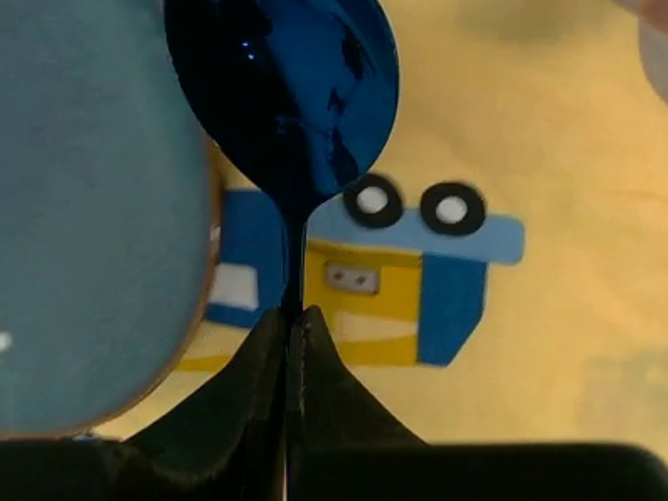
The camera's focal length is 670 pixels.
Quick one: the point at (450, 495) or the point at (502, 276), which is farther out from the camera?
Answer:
The point at (502, 276), it's more distant.
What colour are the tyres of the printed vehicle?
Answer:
The tyres are black with pale centres.
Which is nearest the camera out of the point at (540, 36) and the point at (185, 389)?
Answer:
The point at (540, 36) is closest.
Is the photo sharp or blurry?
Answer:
The photo is somewhat soft and blurry, especially in the background.
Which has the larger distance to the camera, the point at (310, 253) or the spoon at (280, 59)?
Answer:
The point at (310, 253), by depth.
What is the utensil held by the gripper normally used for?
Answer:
It is a spoon, normally used for eating, stirring or scooping food.
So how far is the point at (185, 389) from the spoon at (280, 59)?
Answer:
They're about 15.6 cm apart.
